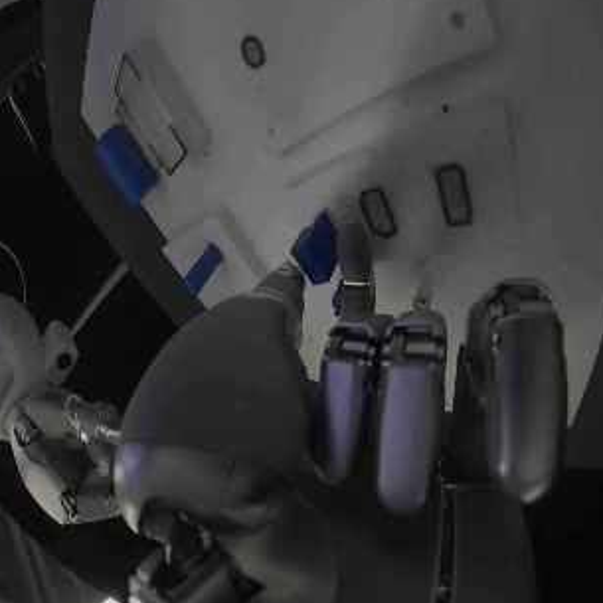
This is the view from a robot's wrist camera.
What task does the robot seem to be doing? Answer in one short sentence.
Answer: It seems to be fitting shaped pieces into matching holes on a pale board.
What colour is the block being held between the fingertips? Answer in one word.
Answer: Blue
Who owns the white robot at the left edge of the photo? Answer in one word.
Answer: Unknown
I need to know which of the spot at <254, 80> and the spot at <196, 113> is farther from the camera. Answer in JSON.
Answer: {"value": "spot at <196, 113>"}
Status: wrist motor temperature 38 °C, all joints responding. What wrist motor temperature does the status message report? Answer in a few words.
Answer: 38 °C
